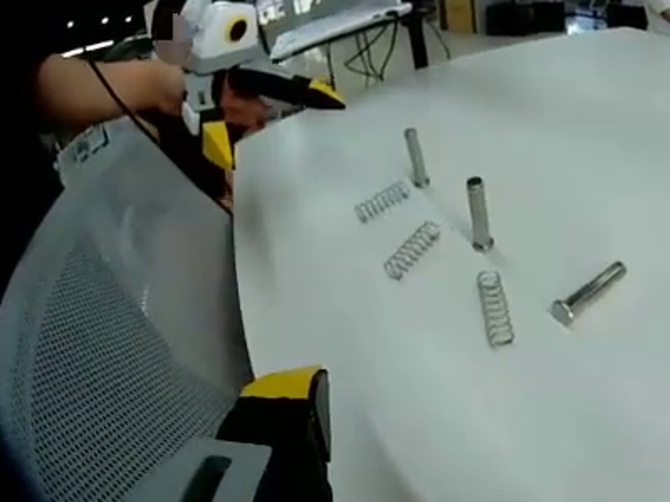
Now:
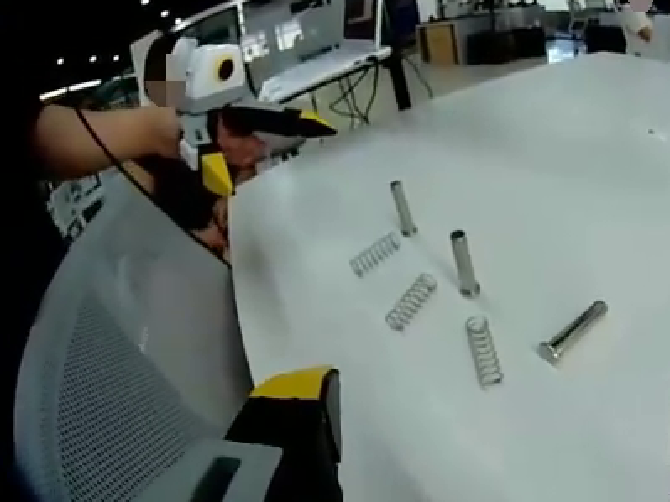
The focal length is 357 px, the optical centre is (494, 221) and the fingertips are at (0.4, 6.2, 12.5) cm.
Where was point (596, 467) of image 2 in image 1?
[608, 442]
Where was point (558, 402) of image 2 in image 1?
[570, 367]
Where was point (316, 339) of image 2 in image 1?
[309, 297]
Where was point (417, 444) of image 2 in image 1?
[413, 407]
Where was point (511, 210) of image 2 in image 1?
[528, 166]
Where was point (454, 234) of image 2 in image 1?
[470, 181]
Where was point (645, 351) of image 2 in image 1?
[660, 320]
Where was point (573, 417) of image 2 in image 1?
[586, 385]
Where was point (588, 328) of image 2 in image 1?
[605, 289]
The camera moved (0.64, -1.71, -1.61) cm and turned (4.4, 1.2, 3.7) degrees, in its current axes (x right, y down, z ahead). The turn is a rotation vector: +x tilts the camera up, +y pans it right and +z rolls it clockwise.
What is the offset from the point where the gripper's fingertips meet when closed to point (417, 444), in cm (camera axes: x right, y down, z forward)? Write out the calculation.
Match in image 1: (413, 407)
Lens distortion: too large to triangulate
Depth ~ 18.1 cm
Right of the camera ~ -4.6 cm
Down from the camera ~ 13.4 cm
From the fingertips = (right, down, depth) - fingertips = (-4.6, 13.4, 18.1) - (0.4, 6.2, 12.5) = (-5.0, 7.2, 5.6) cm
Between the fingers? no
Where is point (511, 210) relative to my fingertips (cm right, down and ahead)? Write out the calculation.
Match in image 1: (528, 166)
Lens distortion: small
With the camera's turn undone = (528, 166) rotated by (-4.4, -1.2, -3.7) degrees = (517, 192)
Disparity in y = 192 - 210 = -18 px
Pixels from centre = 192 - 221 = -29 px
Depth = (focal length * move down - pixels from centre * move ahead) / disparity = (357 * (-1.71) - (-29) * (-1.61)) / (-18) = (-610.47 - 46.69) / (-18) = -657.16 / (-18) = 36.5 cm
Right of the camera = (x - centre x) * depth / focal length = (511 - 494) * 36.5 / 357 = 1.7 cm
Down from the camera = (y - centre y) * depth / focal length = (210 - 221) * 36.5 / 357 = -1.1 cm
From the fingertips = (right, down, depth) - fingertips = (1.7, -1.1, 36.5) - (0.4, 6.2, 12.5) = (1.3, -7.3, 24.0) cm
Between the fingers? no
